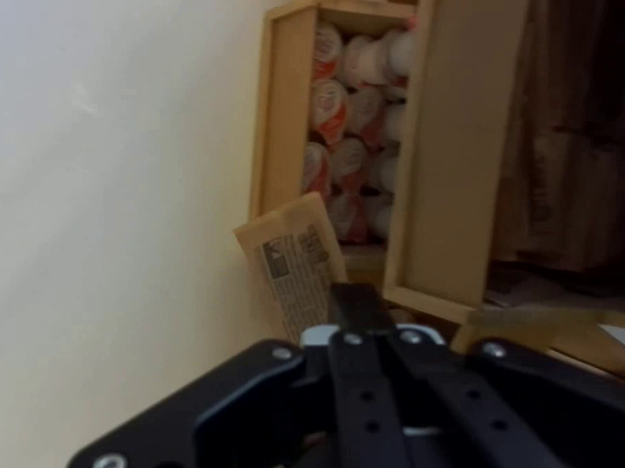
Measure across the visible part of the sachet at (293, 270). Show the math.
Actual size ≈ 3.4 cm
Endpoints: (254, 284), (342, 254)
Apparent size = sqrt((342 - 254)^2 + (284 - 254)^2) = 93 px
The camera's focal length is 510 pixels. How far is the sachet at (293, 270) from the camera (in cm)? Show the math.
Distance from the camera = focal length * actual size / apparent size = 510 * 3.4 / 93 = 18.6 cm
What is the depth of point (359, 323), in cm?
13.8
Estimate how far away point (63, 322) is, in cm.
30.3
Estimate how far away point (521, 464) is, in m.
0.077
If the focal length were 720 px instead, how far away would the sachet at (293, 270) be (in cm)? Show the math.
Distance from the camera = focal length * actual size / apparent size = 720 * 3.4 / 93 = 26.3 cm
